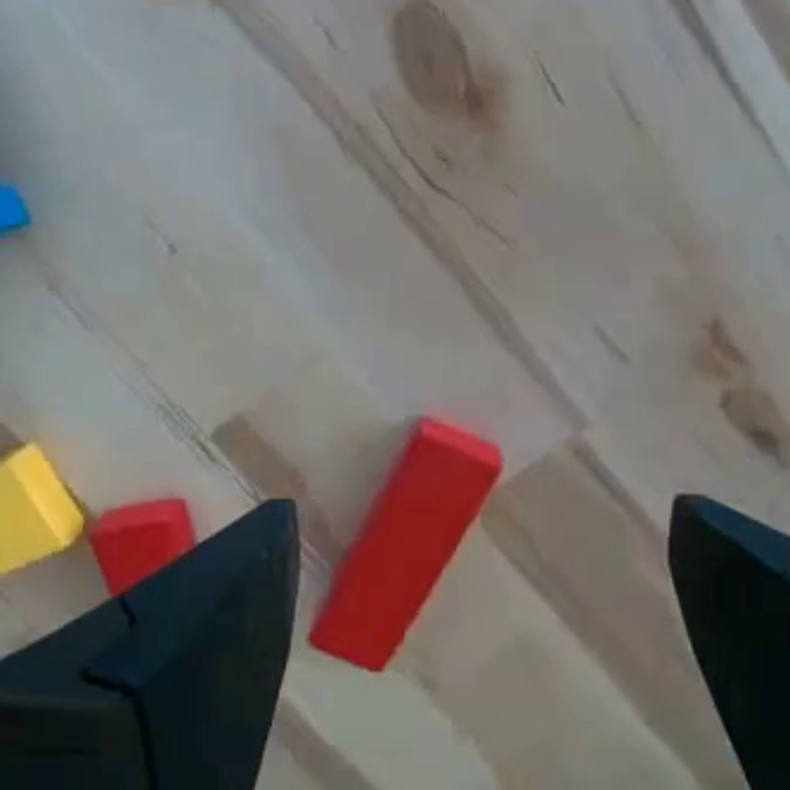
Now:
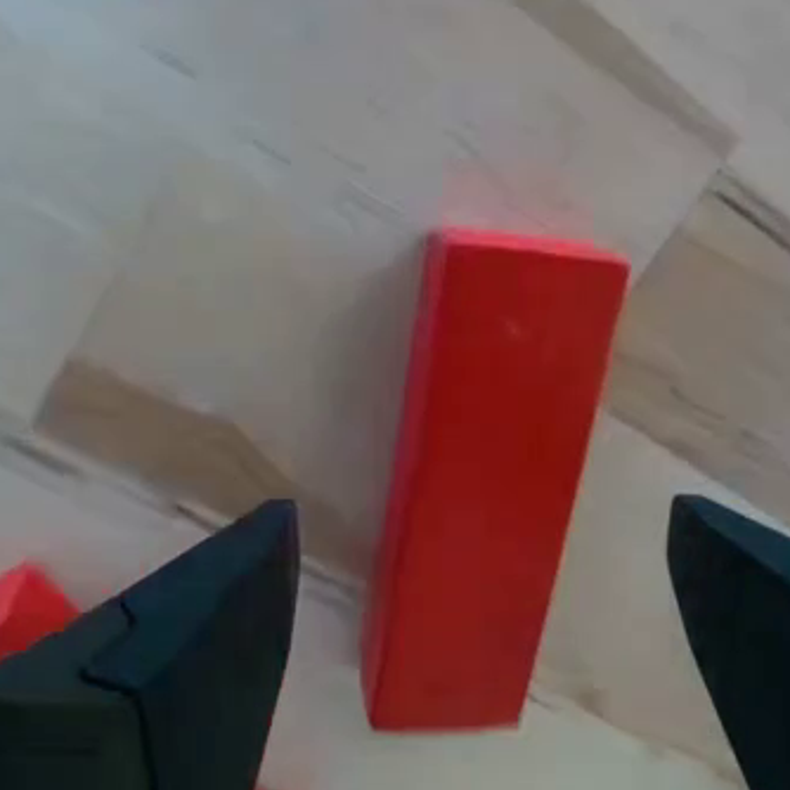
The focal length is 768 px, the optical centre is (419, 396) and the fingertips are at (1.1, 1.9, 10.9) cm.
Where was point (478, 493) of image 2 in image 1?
[399, 546]
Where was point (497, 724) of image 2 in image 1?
[370, 667]
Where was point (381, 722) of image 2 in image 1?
[314, 642]
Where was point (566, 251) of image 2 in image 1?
[472, 449]
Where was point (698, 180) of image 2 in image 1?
[563, 436]
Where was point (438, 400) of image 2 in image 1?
[393, 497]
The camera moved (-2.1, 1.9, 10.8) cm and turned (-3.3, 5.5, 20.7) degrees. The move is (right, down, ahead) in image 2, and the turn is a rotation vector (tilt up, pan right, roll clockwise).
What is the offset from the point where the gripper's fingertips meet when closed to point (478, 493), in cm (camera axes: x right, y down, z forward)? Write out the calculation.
Same point in image 1: (399, 546)
Lens distortion: small
Corrected for the turn = (399, 546) rotated by (3.3, -5.5, -20.7) degrees = (373, 512)
Disparity in x = 373 − 478 = -105 px
Pixels from centre = 373 − 419 = -46 px
Depth = (focal length × move right − pixels from centre × move ahead) / disparity = (768 × (-2.1) − (-46) × 10.8) / (-105) = (-1612.8 − (-496.8)) / (-105) = -1116 / (-105) = 10.6 cm
Right of the camera = (x − centre x) × depth / focal length = (478 − 419) × 10.6 / 768 = 0.8 cm
Down from the camera = (y − centre y) × depth / focal length = (493 − 396) × 10.6 / 768 = 1.3 cm
From the fingertips = (right, down, depth) − fingertips = (0.8, 1.3, 10.6) − (1.1, 1.9, 10.9) = (-0.3, -0.6, -0.3) cm
Between the fingers? yes
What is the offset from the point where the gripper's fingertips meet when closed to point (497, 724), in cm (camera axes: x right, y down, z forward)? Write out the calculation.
Same point in image 1: (370, 667)
Lens distortion: small
Corrected for the turn = (370, 667) rotated by (3.3, -5.5, -20.7) degrees = (389, 633)
Disparity in x = 389 − 497 = -108 px
Pixels from centre = 389 − 419 = -30 px
Depth = (focal length × move right − pixels from centre × move ahead) / disparity = (768 × (-2.1) − (-30) × 10.8) / (-108) = (-1612.8 − (-324)) / (-108) = -1288.8 / (-108) = 11.9 cm
Right of the camera = (x − centre x) × depth / focal length = (497 − 419) × 11.9 / 768 = 1.2 cm
Down from the camera = (y − centre y) × depth / focal length = (724 − 396) × 11.9 / 768 = 5.1 cm
From the fingertips = (right, down, depth) − fingertips = (1.2, 5.1, 11.9) − (1.1, 1.9, 10.9) = (0.1, 3.2, 1.0) cm
Between the fingers? no
